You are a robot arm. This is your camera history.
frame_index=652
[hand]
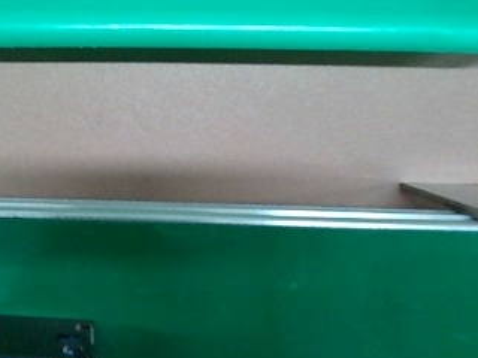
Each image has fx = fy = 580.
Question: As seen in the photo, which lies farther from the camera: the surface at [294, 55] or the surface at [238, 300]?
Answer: surface at [294, 55]

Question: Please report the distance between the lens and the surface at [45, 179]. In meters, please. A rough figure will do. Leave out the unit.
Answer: 0.22

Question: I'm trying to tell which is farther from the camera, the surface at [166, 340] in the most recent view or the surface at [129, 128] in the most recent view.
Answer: surface at [129, 128] in the most recent view

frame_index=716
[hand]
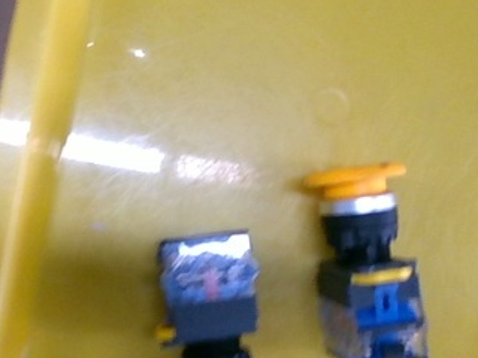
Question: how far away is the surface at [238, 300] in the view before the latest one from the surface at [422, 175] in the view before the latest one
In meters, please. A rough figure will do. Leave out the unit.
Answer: 0.11

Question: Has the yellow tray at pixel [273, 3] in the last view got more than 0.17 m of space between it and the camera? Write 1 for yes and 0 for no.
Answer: 1

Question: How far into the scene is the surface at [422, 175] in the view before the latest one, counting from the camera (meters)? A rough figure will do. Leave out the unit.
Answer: 0.24

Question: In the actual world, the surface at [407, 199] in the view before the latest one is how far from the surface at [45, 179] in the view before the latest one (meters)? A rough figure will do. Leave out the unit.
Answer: 0.14

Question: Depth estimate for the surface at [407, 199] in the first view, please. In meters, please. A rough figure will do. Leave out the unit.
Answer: 0.23

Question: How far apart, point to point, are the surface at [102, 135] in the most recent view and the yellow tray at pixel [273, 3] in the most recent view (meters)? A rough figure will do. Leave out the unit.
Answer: 0.09

